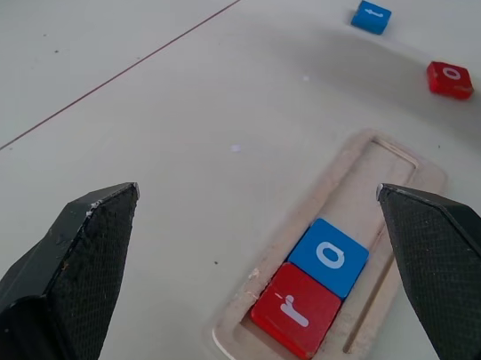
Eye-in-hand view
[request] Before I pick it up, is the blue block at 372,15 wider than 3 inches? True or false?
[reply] False.
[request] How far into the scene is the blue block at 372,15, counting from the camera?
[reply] ~31.4 centimetres.
